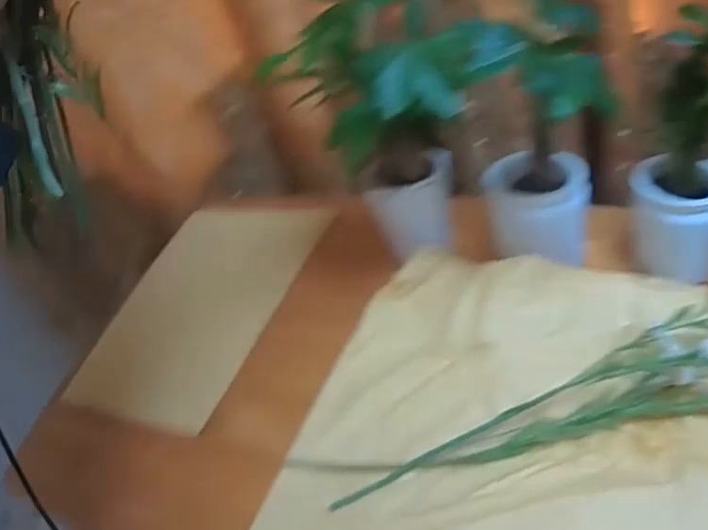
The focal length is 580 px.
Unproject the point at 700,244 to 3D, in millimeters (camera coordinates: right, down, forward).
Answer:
(357, -33, 527)

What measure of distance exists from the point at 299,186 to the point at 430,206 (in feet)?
1.97

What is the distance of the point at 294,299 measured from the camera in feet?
2.39

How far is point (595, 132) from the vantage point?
3.936ft

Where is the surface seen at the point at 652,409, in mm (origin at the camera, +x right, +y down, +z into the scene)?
(257, 121, 441)

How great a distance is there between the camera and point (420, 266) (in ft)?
2.06

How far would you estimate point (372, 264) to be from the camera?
757mm

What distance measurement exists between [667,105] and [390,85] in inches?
10.48

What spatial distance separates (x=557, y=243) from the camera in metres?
0.59

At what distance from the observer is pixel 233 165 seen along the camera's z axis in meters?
1.14

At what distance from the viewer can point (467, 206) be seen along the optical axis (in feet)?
2.25

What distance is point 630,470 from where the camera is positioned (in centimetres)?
40.9

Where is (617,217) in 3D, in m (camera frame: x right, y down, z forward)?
(0.300, -0.063, 0.618)

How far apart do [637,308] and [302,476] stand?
35.7 cm

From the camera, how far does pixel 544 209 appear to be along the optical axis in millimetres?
593
